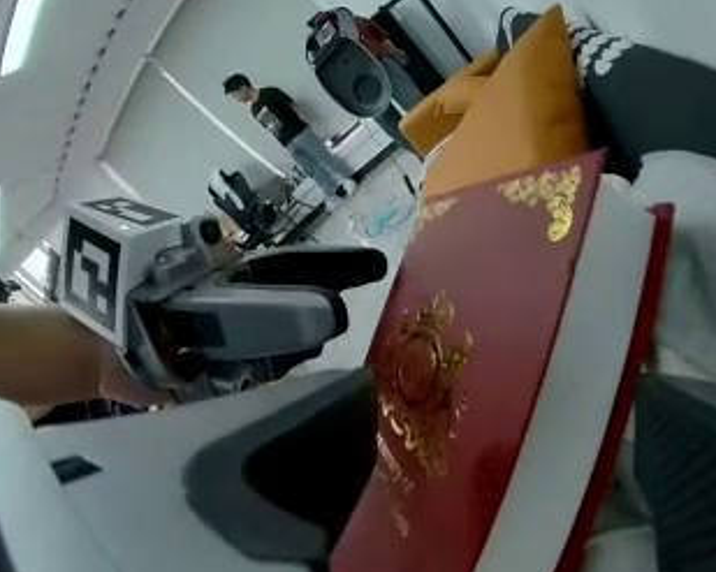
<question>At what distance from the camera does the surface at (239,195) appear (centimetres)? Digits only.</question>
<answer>365.7</answer>
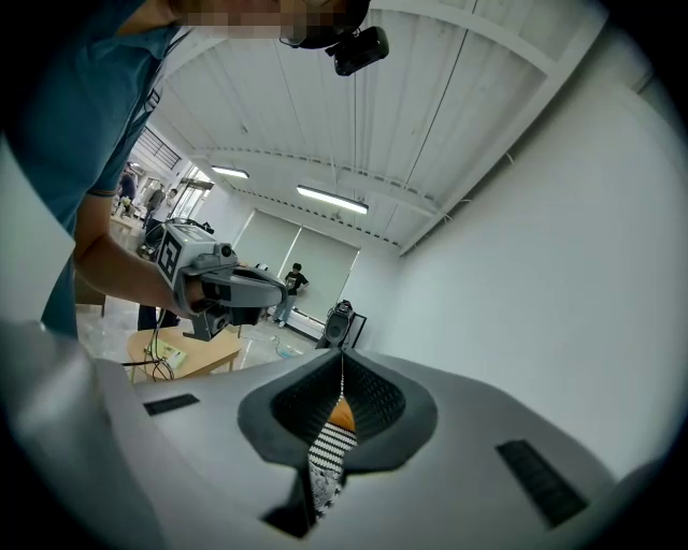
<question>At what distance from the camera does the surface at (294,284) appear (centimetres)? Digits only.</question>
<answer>351.1</answer>
